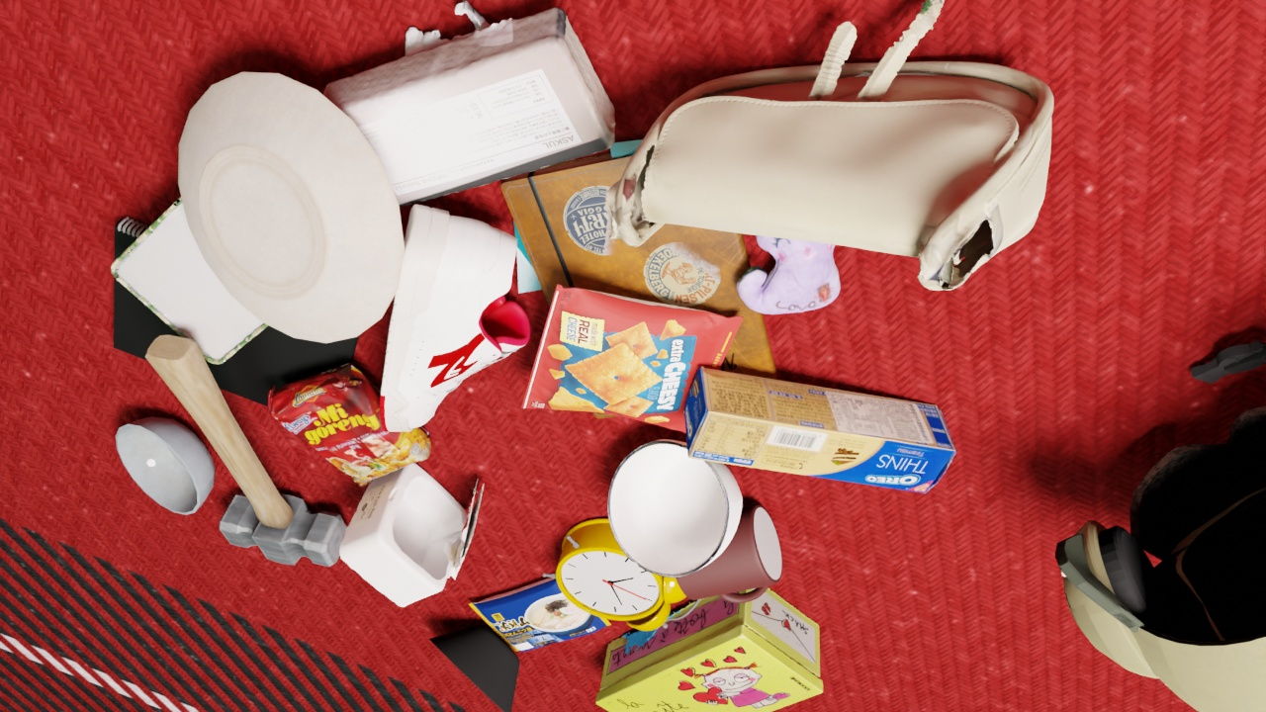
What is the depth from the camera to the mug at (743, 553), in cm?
84.7
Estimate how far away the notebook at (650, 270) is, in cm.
70.2
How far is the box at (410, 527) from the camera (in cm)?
85.0
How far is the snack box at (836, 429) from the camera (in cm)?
72.1
